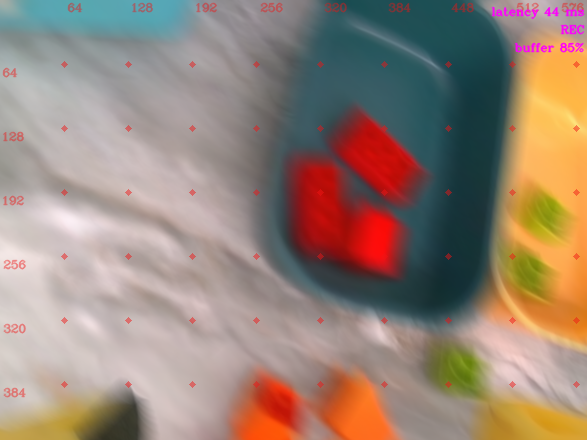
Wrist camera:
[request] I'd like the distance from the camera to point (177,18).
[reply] Looks like 31.1 centimeters.
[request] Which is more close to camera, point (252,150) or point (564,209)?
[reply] Should be point (252,150).
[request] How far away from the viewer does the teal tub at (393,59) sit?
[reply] Roughly 40.0 centimeters from the viewpoint.
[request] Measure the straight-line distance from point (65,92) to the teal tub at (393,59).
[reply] Best guess: 25.0 centimeters.
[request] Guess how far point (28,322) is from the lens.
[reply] It's about 27.5 centimeters away.
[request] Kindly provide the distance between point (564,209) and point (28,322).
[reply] Estimated: 42.2 centimeters.
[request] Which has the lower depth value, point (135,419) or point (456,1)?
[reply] Point (135,419) is closer.
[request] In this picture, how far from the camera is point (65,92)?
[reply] That's 30.5 centimeters.
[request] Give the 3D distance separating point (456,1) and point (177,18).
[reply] That's roughly 20.2 centimeters.
